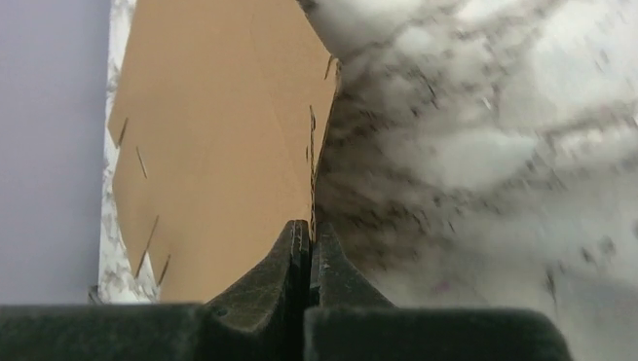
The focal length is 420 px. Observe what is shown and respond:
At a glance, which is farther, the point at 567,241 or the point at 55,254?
the point at 55,254

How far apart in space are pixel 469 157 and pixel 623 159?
56 millimetres

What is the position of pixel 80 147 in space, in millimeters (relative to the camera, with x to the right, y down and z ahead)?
(-404, -56, 721)

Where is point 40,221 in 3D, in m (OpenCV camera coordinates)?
(-0.457, 0.067, 0.699)

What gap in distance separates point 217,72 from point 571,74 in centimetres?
27.7

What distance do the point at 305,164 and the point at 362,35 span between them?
79 mm

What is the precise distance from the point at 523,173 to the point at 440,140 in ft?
0.13

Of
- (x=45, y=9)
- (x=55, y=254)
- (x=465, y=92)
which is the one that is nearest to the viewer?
(x=465, y=92)

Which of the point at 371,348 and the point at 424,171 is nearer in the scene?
the point at 371,348

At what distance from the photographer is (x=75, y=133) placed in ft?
2.34

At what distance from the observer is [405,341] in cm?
3.1

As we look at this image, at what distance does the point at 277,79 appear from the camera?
26.3cm

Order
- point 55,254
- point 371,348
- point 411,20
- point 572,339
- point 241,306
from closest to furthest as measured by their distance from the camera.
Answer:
point 371,348 → point 241,306 → point 572,339 → point 411,20 → point 55,254

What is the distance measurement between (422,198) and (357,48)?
93 mm

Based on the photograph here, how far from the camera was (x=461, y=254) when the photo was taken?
18.0 cm

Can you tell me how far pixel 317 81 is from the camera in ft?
0.68

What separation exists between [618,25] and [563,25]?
18 mm

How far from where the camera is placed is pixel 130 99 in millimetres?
562

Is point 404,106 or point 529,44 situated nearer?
point 529,44

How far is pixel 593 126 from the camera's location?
0.463 feet

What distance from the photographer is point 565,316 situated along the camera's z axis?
0.484 feet

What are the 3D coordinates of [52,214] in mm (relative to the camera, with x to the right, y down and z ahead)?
(-443, 56, 707)

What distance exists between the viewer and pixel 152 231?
490mm
